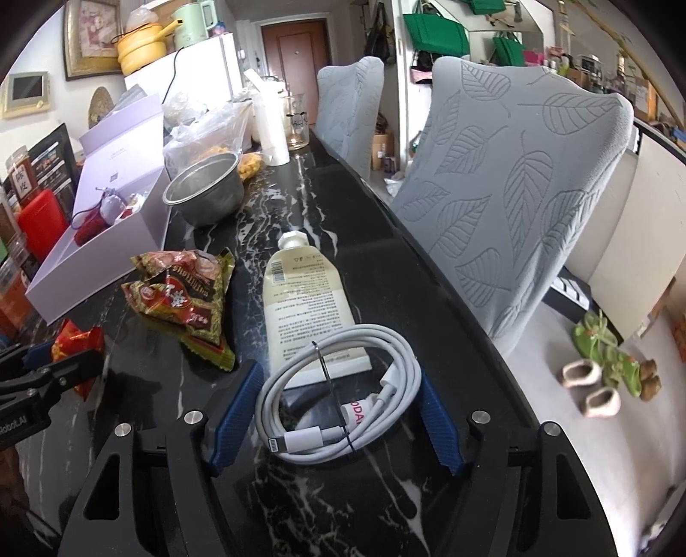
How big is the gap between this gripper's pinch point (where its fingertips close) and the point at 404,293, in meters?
0.069

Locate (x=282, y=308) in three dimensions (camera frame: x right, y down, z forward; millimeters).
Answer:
(-31, 9, 149)

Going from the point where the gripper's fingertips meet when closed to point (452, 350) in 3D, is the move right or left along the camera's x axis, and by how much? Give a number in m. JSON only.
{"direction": "right", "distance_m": 0.063}

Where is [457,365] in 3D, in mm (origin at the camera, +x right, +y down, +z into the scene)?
(65, 39, 129)

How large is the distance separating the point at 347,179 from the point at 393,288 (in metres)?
0.194

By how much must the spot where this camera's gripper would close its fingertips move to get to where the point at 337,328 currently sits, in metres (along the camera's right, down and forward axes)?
(-0.001, -0.017, 0.012)

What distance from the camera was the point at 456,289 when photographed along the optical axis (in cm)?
40.4

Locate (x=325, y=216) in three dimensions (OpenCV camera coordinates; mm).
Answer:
(-11, -74, 248)

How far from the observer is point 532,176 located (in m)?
0.267

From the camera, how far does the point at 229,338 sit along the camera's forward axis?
0.157 m

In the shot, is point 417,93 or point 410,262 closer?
point 410,262

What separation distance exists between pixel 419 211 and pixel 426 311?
40.1 cm

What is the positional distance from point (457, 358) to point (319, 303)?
8.4 cm

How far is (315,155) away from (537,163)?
350 millimetres

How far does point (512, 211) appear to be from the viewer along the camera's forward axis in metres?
0.308

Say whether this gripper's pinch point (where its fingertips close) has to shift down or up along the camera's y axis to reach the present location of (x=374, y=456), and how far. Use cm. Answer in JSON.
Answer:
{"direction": "down", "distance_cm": 3.7}

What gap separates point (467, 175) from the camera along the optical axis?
38.5cm

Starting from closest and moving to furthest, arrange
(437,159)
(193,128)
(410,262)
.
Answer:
(410,262), (193,128), (437,159)

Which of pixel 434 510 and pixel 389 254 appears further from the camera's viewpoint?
pixel 389 254

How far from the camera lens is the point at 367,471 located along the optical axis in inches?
3.82

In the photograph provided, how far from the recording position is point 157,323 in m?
0.126

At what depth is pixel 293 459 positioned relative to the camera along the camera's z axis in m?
0.086

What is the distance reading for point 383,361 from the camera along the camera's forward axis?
136 mm

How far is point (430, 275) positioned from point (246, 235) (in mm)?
171

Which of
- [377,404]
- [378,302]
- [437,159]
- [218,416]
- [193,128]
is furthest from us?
[437,159]

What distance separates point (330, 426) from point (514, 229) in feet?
1.167

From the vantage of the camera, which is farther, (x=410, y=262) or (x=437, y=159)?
(x=437, y=159)
